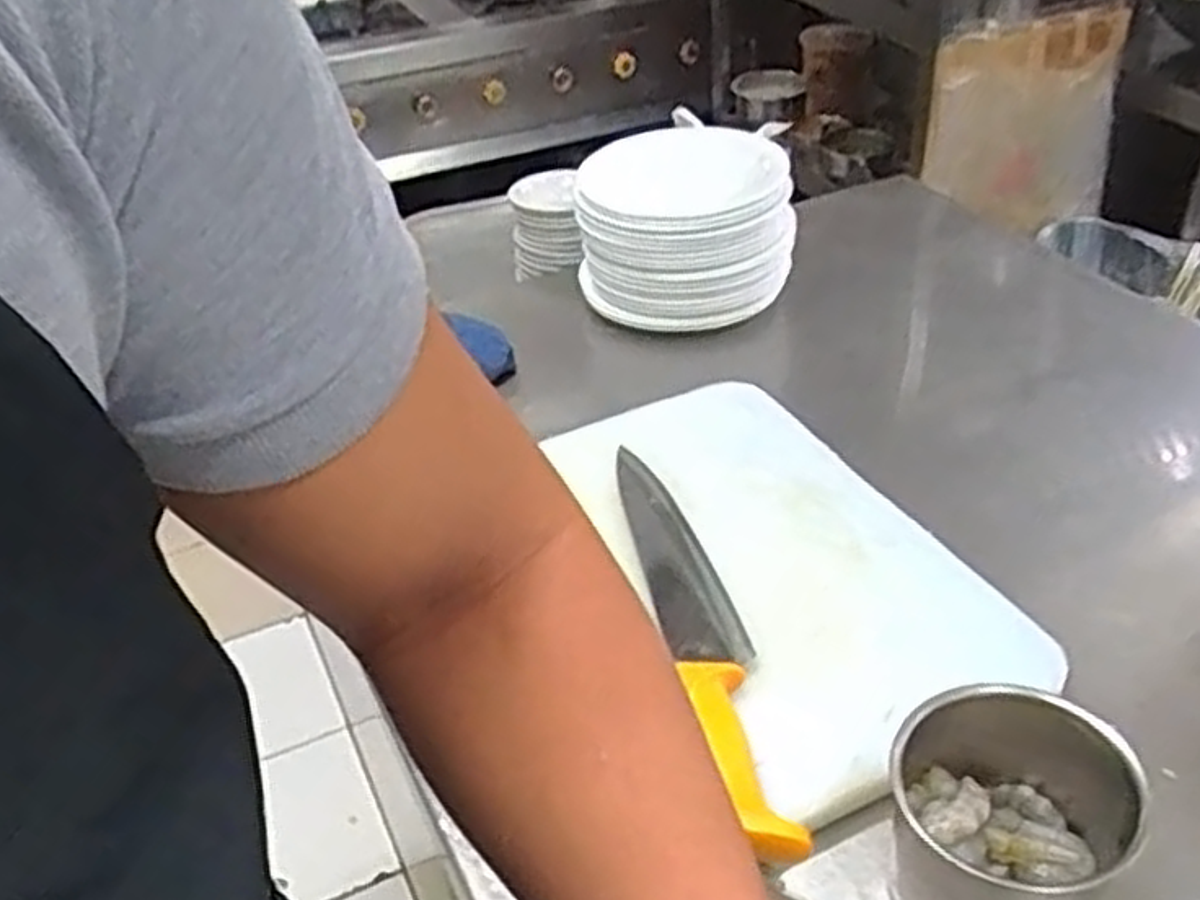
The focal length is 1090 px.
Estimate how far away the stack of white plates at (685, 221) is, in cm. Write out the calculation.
Endpoints: (685, 108), (685, 334)
Physical span: about 21.5 cm
Span in the image = 334 - 108 = 226 px
Depth = focal length * physical span / span in the image = 1090 * 21.5 / 226 = 103.7 cm
